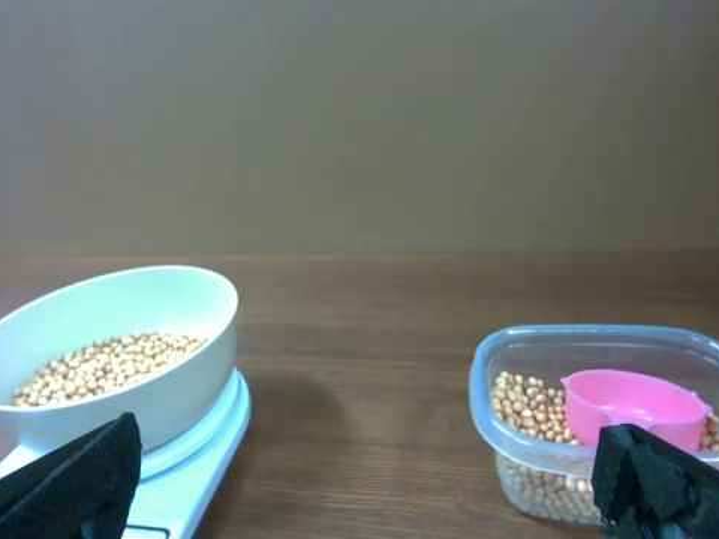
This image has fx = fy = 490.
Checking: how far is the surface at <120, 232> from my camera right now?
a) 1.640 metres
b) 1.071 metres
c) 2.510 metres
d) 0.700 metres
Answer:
d
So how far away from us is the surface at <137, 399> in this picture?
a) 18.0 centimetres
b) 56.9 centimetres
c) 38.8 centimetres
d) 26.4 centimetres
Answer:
d
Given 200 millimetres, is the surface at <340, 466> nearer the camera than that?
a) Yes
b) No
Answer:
b
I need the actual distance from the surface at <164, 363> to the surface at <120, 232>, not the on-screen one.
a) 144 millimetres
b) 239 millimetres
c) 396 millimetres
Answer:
c
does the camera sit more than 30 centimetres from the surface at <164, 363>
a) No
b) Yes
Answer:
b
